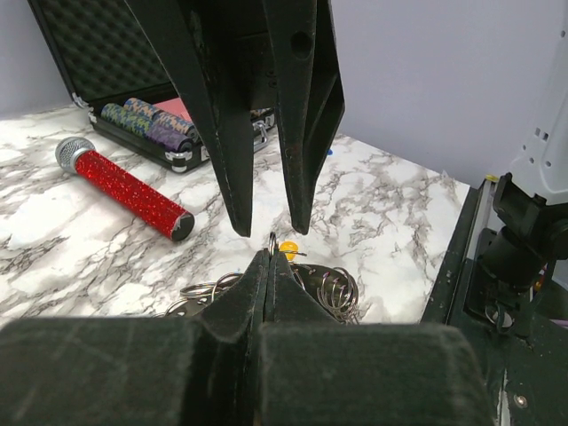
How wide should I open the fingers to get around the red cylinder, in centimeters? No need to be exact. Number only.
4
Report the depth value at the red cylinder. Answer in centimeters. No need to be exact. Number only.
42
